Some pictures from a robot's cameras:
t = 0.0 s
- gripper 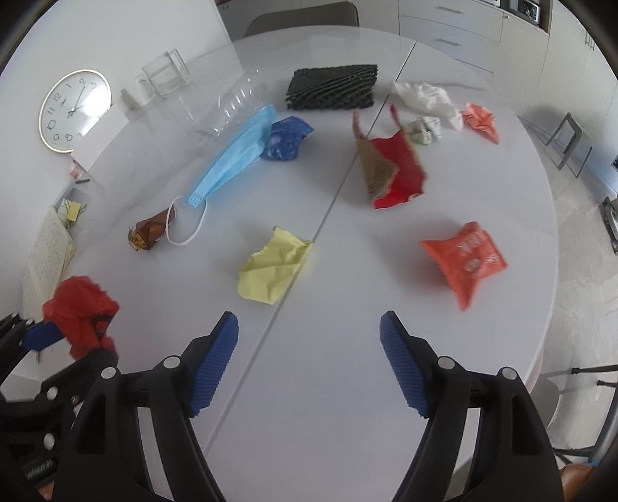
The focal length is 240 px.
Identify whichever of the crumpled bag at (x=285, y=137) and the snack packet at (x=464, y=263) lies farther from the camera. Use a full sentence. Between the snack packet at (x=464, y=263) and the crumpled bag at (x=285, y=137), the one that lies farther from the camera is the crumpled bag.
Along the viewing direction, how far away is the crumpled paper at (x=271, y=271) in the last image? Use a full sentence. The scene depth at the crumpled paper at (x=271, y=271) in the last image is 17.0 cm.
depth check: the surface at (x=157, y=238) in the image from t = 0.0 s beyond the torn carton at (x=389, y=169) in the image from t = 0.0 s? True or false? True.
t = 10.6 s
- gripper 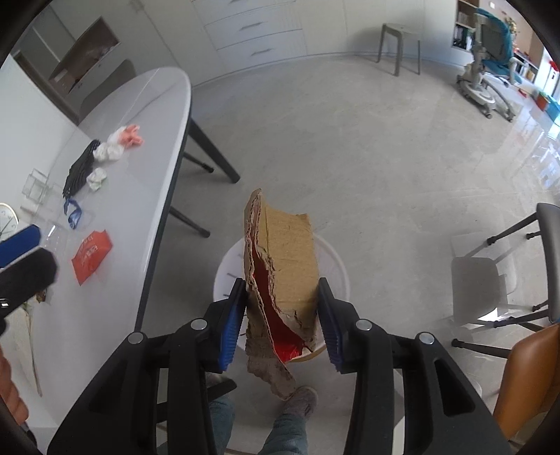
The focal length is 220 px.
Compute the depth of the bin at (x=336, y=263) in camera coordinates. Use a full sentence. In this image, the depth of the bin at (x=336, y=263) is roughly 37.8 cm.
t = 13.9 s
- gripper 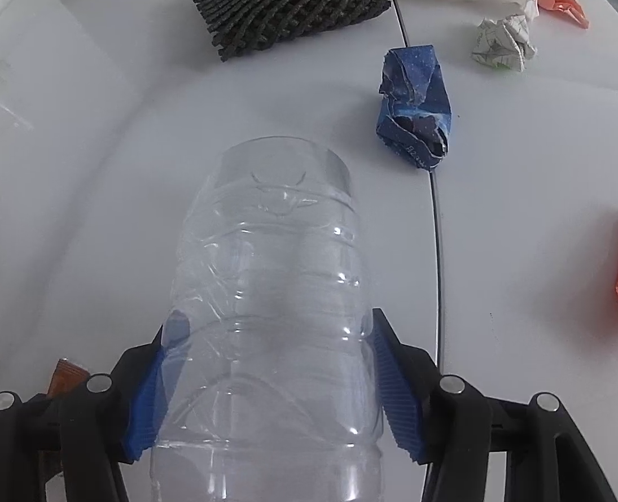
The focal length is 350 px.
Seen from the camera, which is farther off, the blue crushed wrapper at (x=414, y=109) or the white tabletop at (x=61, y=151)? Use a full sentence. Of the blue crushed wrapper at (x=414, y=109) and the white tabletop at (x=61, y=151), the more distant from the viewpoint is the white tabletop.
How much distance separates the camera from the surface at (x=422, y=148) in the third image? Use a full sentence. The depth of the surface at (x=422, y=148) in the third image is 14.6 cm.
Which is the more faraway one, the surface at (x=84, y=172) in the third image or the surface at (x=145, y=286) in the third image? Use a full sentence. Out of the surface at (x=84, y=172) in the third image and the surface at (x=145, y=286) in the third image, the one further from the camera is the surface at (x=84, y=172) in the third image.
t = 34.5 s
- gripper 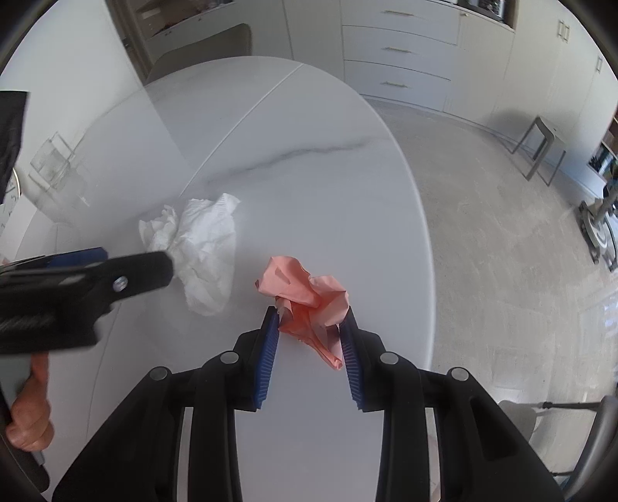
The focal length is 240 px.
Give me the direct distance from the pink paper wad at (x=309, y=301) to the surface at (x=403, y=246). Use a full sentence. The Euclidean distance from the pink paper wad at (x=309, y=301) to the surface at (x=403, y=246) measures 8.3 cm.
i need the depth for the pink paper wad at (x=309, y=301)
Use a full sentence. Relative to the camera, the pink paper wad at (x=309, y=301) sits at a depth of 11.4 cm.
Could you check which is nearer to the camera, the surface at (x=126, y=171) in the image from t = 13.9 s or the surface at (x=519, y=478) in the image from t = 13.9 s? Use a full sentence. Comparing the surface at (x=126, y=171) in the image from t = 13.9 s with the surface at (x=519, y=478) in the image from t = 13.9 s, the nearer to the camera is the surface at (x=519, y=478) in the image from t = 13.9 s.
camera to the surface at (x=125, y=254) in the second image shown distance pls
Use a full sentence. The surface at (x=125, y=254) in the second image shown has a depth from the camera of 20.2 cm.
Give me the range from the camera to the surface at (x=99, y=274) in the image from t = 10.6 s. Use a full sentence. The camera's distance to the surface at (x=99, y=274) in the image from t = 10.6 s comes out to 20.5 cm.
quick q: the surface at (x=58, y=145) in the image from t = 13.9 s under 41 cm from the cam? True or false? True.
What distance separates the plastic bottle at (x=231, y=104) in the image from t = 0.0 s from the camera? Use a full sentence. From the lens, the plastic bottle at (x=231, y=104) in the image from t = 0.0 s is about 22.9 cm away.
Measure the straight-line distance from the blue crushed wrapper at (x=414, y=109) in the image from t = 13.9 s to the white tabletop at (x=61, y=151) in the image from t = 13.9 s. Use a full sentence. The real-world distance between the blue crushed wrapper at (x=414, y=109) in the image from t = 13.9 s and the white tabletop at (x=61, y=151) in the image from t = 13.9 s is approximately 23.8 cm.
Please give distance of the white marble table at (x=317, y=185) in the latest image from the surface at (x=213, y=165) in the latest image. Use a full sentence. The segment joining the white marble table at (x=317, y=185) in the latest image and the surface at (x=213, y=165) in the latest image has a length of 11.5 cm.
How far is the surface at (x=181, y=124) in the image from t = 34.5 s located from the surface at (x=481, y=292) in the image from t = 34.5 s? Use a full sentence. In the real scene, the surface at (x=181, y=124) in the image from t = 34.5 s and the surface at (x=481, y=292) in the image from t = 34.5 s are separated by 116.3 cm, point to point.
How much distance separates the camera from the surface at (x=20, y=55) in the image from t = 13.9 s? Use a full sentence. From the lens, the surface at (x=20, y=55) in the image from t = 13.9 s is about 27.8 cm away.
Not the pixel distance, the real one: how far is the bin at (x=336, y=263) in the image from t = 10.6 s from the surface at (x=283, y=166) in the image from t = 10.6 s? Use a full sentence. The distance of the bin at (x=336, y=263) in the image from t = 10.6 s from the surface at (x=283, y=166) in the image from t = 10.6 s is about 85.7 cm.
